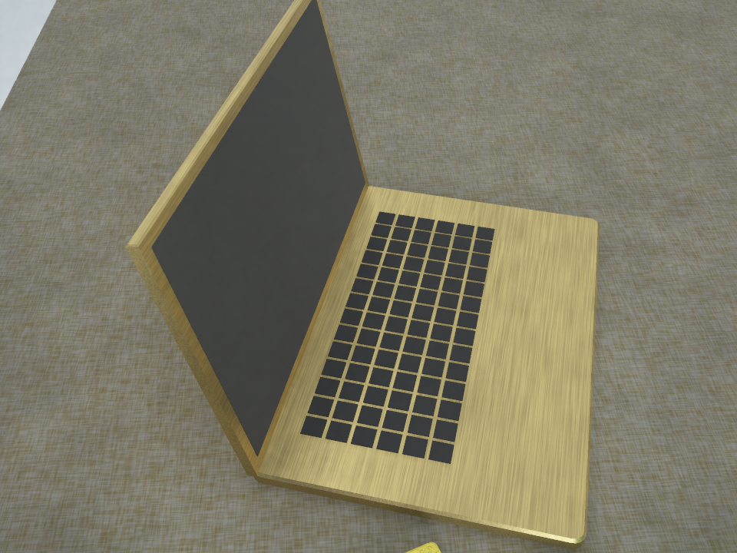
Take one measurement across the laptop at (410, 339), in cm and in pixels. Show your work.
Physical size ≈ 34.8 cm
Edges: (185, 159), (588, 481)
Size in the image = sqrt((588 - 185)^2 + (481 - 159)^2) = 516 px
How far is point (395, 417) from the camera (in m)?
0.597
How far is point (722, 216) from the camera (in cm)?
78.9
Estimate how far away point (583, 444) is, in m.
0.582
